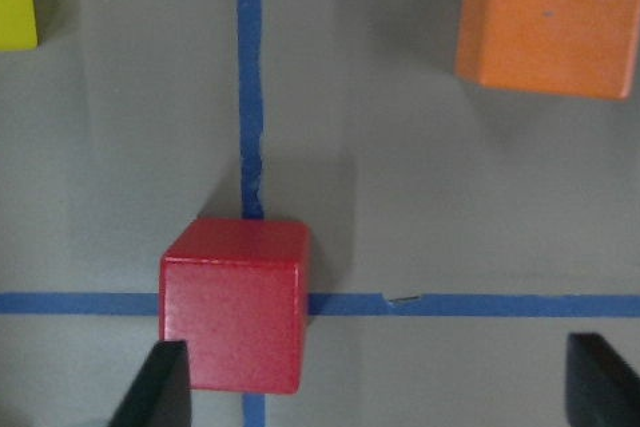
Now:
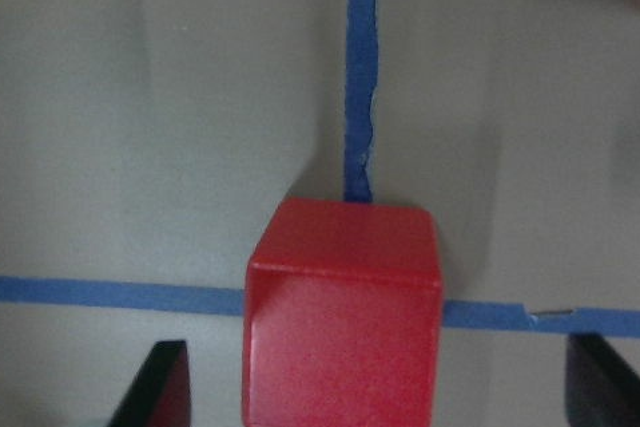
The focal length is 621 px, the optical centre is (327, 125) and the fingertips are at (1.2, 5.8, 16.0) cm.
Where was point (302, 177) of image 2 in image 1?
[209, 201]
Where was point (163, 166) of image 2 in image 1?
[101, 197]
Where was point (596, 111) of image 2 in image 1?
[421, 145]
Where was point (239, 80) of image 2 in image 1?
[159, 129]
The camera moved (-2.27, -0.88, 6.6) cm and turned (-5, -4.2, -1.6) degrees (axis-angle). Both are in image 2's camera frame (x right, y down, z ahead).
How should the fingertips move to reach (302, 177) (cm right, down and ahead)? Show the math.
Same point in image 1: (209, 201)
Lens distortion: small
Without the rotation = (209, 201) rotated by (5, 4.2, 1.6) degrees = (255, 143)
Disparity in x = 255 - 302 = -47 px
Pixels from centre = 255 - 327 = -72 px
Depth = (focal length · move right - pixels from centre · move ahead) / disparity = (621 · (-2.27) - (-72) · 6.6) / (-47) = (-1409.67 - (-475.2)) / (-47) = -934.47 / (-47) = 19.9 cm
Right of the camera = (x - centre x) · depth / focal length = (302 - 327) · 19.9 / 621 = -0.8 cm
Down from the camera = (y - centre y) · depth / focal length = (177 - 125) · 19.9 / 621 = 1.7 cm
Offset = (right, down, depth) - fingertips = (-0.8, 1.7, 19.9) - (1.2, 5.8, 16.0) = (-2.0, -4.1, 3.9) cm
Between the fingers? no
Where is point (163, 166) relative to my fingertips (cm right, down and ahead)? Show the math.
Same point in image 1: (101, 197)
Lens distortion: small
Without the rotation = (101, 197) rotated by (5, 4.2, 1.6) degrees = (151, 136)
Disparity in y = 136 - 166 = -30 px
Pixels from centre = 136 - 125 = 11 px
Depth = (focal length · move down - pixels from centre · move ahead) / disparity = (621 · (-0.88) - 11 · 6.6) / (-30) = (-546.48 - 72.6) / (-30) = -619.08 / (-30) = 20.6 cm
Right of the camera = (x - centre x) · depth / focal length = (163 - 327) · 20.6 / 621 = -5.4 cm
Down from the camera = (y - centre y) · depth / focal length = (166 - 125) · 20.6 / 621 = 1.4 cm
Offset = (right, down, depth) - fingertips = (-5.4, 1.4, 20.6) - (1.2, 5.8, 16.0) = (-6.6, -4.4, 4.6) cm
Between the fingers? no
